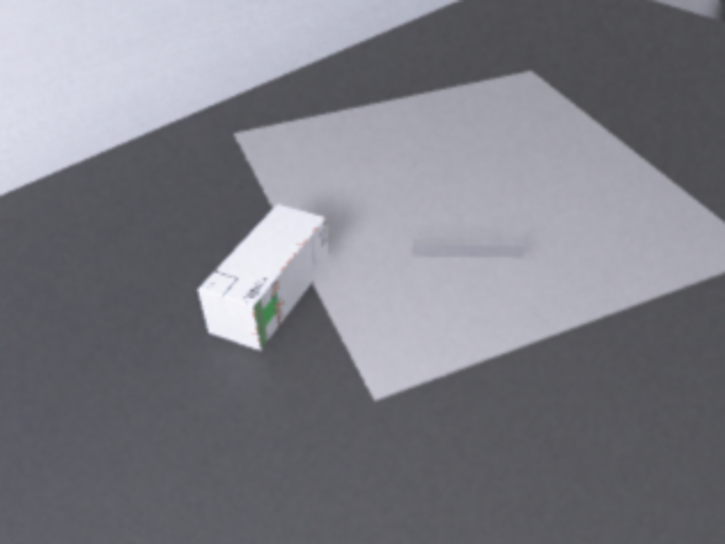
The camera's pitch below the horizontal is 42 degrees.
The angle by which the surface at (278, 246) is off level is 0 degrees.
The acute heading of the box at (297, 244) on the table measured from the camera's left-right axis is 65 degrees.
